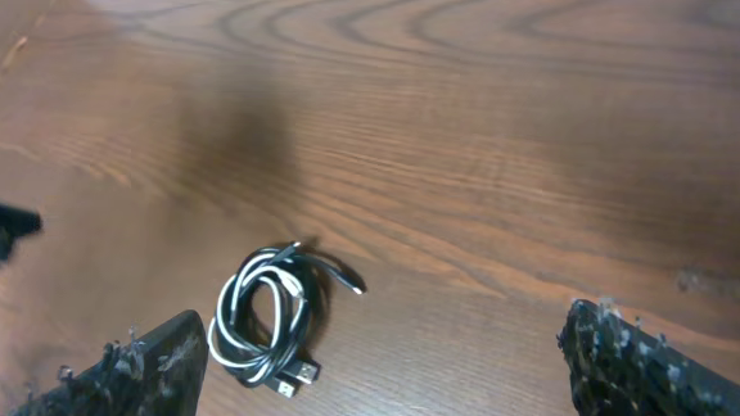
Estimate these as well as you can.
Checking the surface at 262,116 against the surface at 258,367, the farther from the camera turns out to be the surface at 262,116.
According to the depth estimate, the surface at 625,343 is 7 centimeters from the camera.
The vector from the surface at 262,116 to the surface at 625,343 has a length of 44 centimeters.
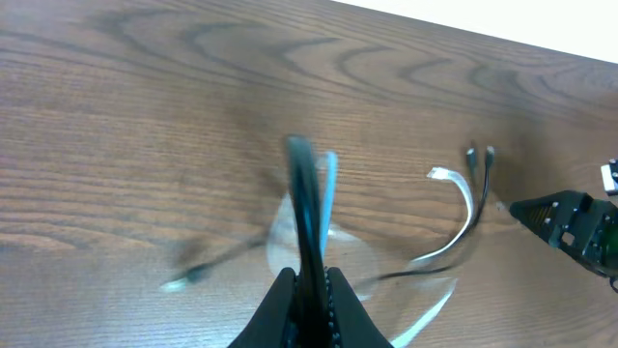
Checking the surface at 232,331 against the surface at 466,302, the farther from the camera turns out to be the surface at 466,302.
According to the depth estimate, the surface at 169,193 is 34 centimeters from the camera.
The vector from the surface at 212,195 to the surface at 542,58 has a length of 66 centimeters.
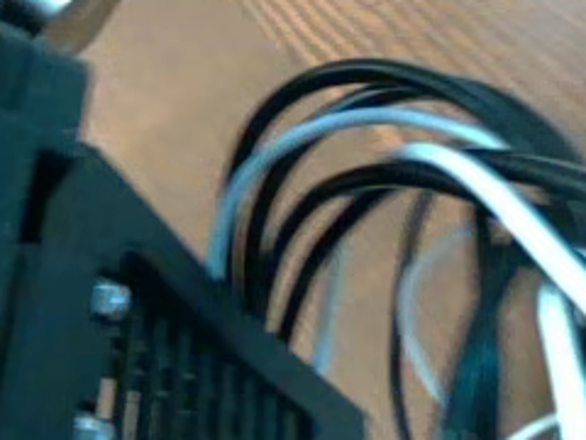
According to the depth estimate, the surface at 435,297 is 34 centimeters from the camera.
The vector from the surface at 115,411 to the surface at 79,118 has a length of 4 centimeters.
